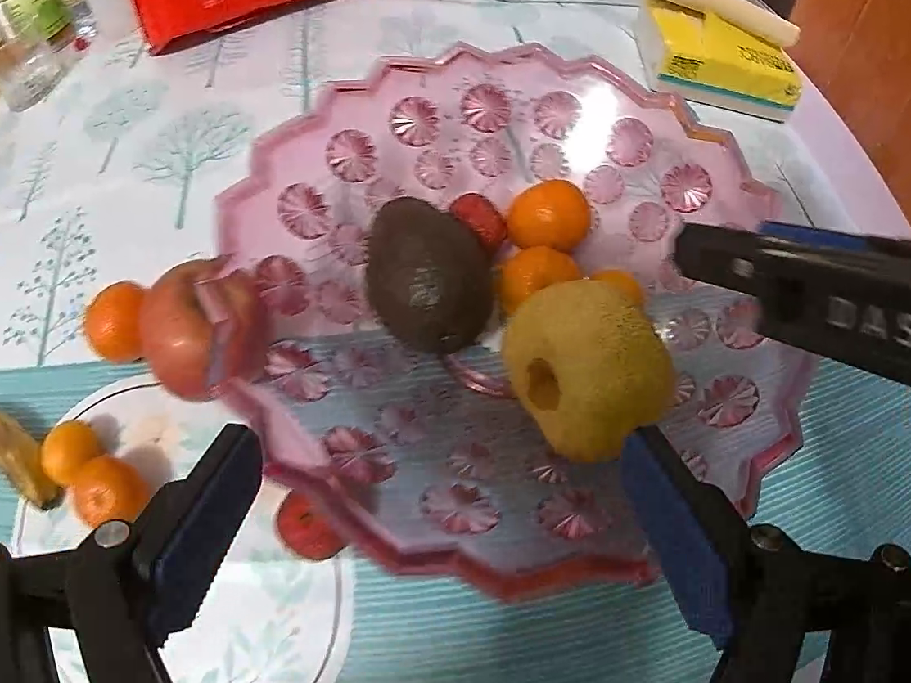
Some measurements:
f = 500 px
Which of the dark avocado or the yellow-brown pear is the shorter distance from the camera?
The yellow-brown pear.
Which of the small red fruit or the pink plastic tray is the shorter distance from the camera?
The small red fruit.
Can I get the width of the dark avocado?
6.2 centimeters.
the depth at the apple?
19.7 centimeters.
